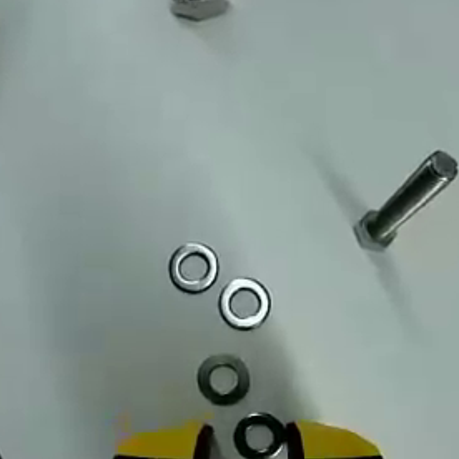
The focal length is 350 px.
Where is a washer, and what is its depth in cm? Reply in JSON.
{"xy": [241, 285], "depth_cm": 13.4}
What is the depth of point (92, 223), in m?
0.142
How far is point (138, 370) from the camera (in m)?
0.128
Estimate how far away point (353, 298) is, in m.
0.133
